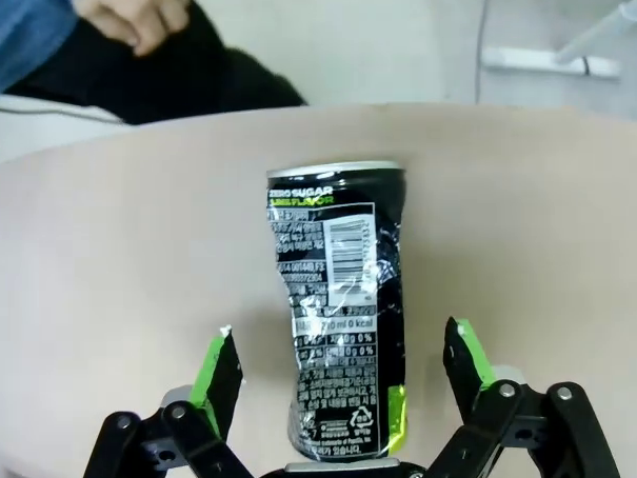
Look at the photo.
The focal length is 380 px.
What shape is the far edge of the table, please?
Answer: Gently curved
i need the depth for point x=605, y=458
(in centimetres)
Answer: About 5.7 cm.
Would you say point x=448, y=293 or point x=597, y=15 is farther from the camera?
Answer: Point x=597, y=15.
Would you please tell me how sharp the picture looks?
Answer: The picture is a little soft, and the small print is hard to read.
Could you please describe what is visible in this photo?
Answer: A crumpled, mostly black drink can stands or lies on a pale beige table between two black gripper fingers with green tips. Part of a person in dark trousers with a blue sleeve is visible at the top left, and a white leg or stand is at the top right.
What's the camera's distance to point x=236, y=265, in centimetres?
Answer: About 14.0 cm.
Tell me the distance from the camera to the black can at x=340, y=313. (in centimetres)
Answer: About 11.3 cm.
